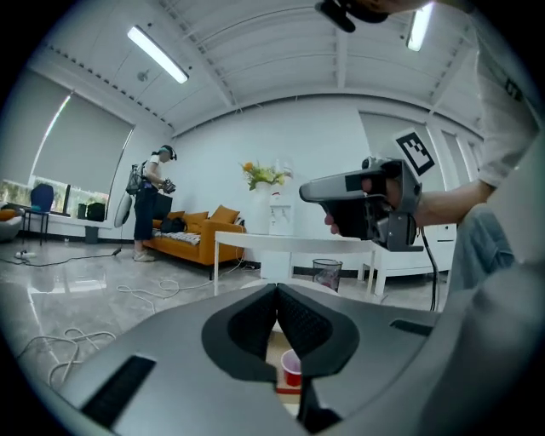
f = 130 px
Which is further into the scene, point (259, 134) or point (314, 229)? Tell me briefly. Answer: Point (259, 134) is further.
Looking from the camera, how much further away is point (185, 153) than point (249, 266)? I need it in m. Tell me briefly. Answer: Estimated 0.70 meters.
Give an estimate of the distance between point (181, 221) and point (259, 134). I need it in m. Tell me briefly. Answer: It's about 1.68 meters.
What's the depth of point (331, 186) in this frame? I need it in m. Tell me briefly. Answer: Roughly 0.15 meters.
Estimate the distance from the camera to point (196, 192). I need it in m. Tell me briefly. Answer: About 2.00 meters from the camera.
What's the z-distance of point (181, 221) from the camera? I need it in m. Tell me briefly. Answer: The camera is 1.35 meters from point (181, 221).
How far are point (185, 153) and point (249, 266) from each other? I need it in m. Tell me briefly. Answer: That's roughly 2.70 meters.
